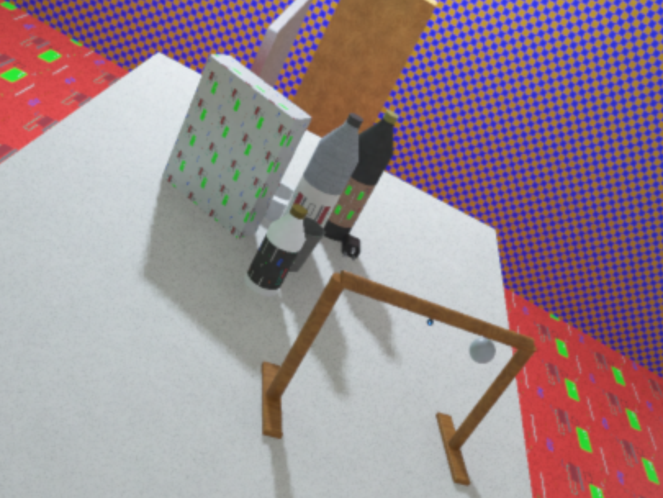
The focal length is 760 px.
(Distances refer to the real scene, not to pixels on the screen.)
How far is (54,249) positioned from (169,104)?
2.460 feet

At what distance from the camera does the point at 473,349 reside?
117.3 centimetres

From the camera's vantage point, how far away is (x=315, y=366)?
1.333 metres

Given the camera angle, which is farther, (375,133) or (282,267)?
(375,133)

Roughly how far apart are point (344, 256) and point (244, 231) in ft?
0.799

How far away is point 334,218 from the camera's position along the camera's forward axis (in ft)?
5.653

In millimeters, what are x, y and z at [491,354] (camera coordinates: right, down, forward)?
(251, 165, 1169)

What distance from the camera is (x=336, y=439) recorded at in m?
1.199

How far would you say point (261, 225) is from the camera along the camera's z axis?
1657mm

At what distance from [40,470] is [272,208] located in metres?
0.858

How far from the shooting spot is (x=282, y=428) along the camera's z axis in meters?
1.151

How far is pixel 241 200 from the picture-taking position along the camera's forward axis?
1.543m

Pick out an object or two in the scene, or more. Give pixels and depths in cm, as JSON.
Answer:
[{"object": "box", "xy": [234, 144], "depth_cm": 152.2}, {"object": "bottle", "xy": [328, 171], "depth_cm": 152.7}]

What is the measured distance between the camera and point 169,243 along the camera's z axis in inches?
56.96

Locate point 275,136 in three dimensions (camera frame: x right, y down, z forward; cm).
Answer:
(-10.2, -20.9, 147.0)

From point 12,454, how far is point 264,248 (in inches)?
23.36

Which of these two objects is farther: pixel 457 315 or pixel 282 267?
pixel 282 267
